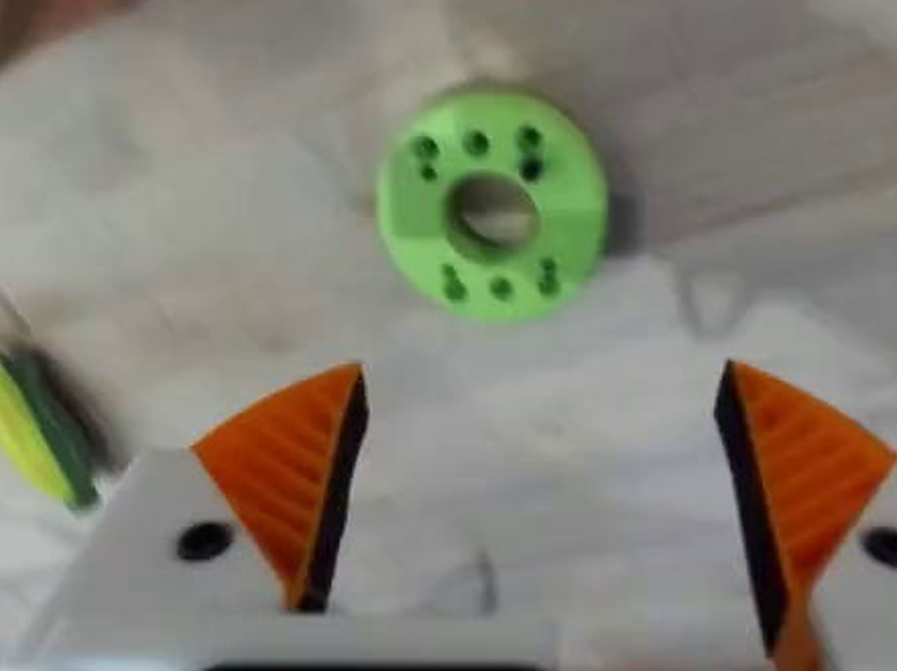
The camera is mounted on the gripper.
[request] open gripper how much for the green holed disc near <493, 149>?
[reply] Best guess: 8.6 centimetres.
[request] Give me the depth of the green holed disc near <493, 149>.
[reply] Estimated at 26.6 centimetres.
